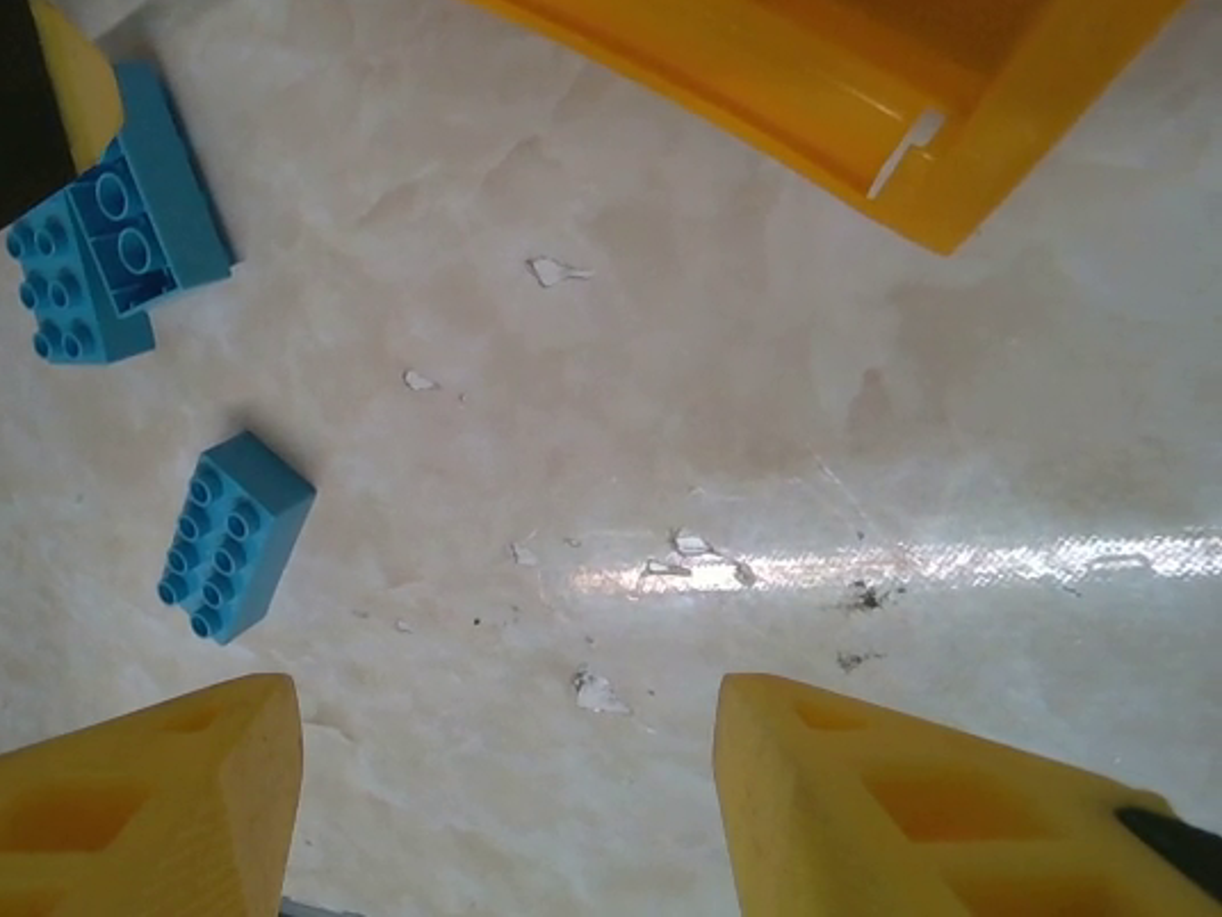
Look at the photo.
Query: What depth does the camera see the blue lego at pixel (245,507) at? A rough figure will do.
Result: Roughly 263 millimeters.
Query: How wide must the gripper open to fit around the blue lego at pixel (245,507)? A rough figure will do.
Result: Roughly 35 millimeters.
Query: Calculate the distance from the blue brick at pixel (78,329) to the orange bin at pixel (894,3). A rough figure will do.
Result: Roughly 239 millimeters.
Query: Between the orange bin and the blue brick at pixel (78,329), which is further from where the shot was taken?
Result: The blue brick.
